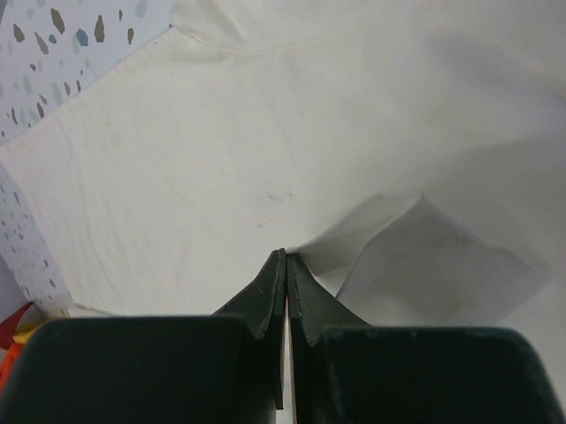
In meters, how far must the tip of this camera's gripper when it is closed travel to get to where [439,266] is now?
0.066

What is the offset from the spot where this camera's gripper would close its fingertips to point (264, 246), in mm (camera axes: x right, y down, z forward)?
(-15, 0, 74)

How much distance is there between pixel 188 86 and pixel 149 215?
126 mm

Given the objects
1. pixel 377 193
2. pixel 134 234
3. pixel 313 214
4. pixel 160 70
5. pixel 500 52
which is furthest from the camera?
pixel 134 234

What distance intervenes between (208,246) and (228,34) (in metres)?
0.144

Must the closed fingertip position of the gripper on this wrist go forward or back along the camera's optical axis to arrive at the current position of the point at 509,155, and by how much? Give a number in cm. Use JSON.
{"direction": "back", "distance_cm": 2.0}

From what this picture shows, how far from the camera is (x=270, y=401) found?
6.6 cm

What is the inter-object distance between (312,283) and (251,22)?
136mm

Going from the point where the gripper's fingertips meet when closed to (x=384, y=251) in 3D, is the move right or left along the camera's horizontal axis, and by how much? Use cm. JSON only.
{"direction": "right", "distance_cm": 4.4}

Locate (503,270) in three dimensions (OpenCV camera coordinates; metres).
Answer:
(0.087, 0.022, 0.140)

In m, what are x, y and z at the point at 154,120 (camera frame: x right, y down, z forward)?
(-0.095, -0.068, 0.243)

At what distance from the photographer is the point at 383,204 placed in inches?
6.46

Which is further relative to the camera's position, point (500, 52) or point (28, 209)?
point (28, 209)

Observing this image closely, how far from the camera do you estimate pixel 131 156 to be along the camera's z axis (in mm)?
276

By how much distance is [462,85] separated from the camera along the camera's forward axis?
5.11 inches

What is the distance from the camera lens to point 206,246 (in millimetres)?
259

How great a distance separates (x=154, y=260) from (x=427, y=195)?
0.815 feet

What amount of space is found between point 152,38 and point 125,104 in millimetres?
62

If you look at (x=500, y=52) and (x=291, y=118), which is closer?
(x=500, y=52)

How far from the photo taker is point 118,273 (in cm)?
37.1

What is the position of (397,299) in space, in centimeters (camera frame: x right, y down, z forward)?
(5.2, 3.9, 16.8)

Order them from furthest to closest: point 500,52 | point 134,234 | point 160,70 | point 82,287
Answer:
point 82,287, point 134,234, point 160,70, point 500,52

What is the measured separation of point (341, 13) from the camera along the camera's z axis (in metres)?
0.145

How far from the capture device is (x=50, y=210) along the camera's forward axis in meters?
0.420

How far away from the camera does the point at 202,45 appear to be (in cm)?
19.2

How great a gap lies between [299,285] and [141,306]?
1.055 ft

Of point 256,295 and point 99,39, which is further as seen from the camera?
point 99,39
